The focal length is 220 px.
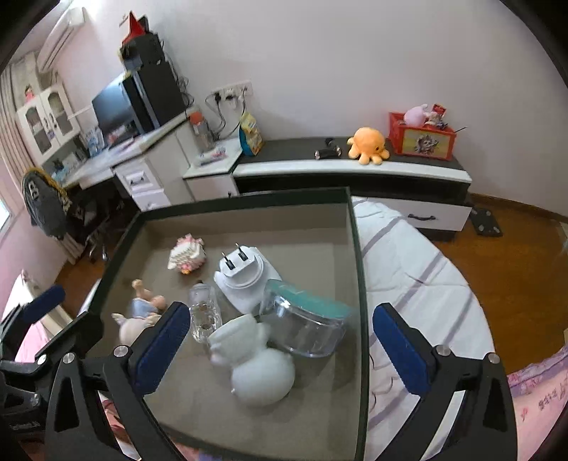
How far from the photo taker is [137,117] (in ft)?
2.725

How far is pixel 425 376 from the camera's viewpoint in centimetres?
5.4

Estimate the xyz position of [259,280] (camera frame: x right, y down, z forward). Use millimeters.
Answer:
(-16, 30, 173)

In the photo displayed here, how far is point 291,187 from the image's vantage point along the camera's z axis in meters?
1.012

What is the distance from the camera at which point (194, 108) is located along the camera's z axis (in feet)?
3.506

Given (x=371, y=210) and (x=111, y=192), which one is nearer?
(x=371, y=210)

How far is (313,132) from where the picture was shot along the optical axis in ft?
3.676

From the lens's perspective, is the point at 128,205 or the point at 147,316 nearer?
the point at 147,316

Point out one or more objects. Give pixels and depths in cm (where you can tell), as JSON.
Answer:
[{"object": "box", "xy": [359, 270], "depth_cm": 15.3}, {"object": "white plug adapter", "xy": [243, 280], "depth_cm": 16.8}, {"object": "glass bottle", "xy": [203, 312]}]

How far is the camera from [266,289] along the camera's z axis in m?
0.171

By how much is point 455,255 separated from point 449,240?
0.106 meters

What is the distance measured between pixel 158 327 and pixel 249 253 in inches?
4.03

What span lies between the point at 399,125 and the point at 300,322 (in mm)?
1038

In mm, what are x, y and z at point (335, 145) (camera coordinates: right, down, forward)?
(268, -468, 955)

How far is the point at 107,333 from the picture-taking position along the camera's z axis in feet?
0.614

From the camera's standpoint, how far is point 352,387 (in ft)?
0.442

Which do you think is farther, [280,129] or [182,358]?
[280,129]

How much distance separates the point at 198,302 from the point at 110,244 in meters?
2.010
